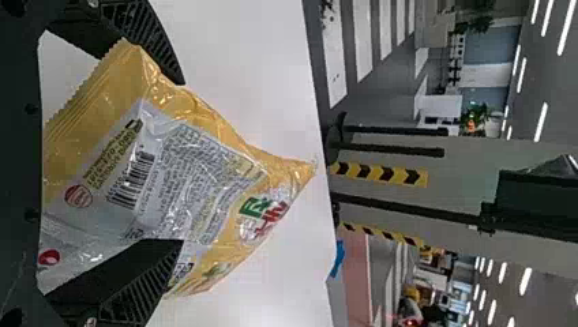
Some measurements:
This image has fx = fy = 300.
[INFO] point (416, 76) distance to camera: 20.8 ft
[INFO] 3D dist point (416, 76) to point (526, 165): 15.4 ft
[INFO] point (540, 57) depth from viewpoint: 26.1 ft
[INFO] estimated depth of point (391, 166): 7.9 ft
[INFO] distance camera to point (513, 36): 38.8 ft
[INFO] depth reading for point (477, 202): 6.9 ft
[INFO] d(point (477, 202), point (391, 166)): 2.1 ft
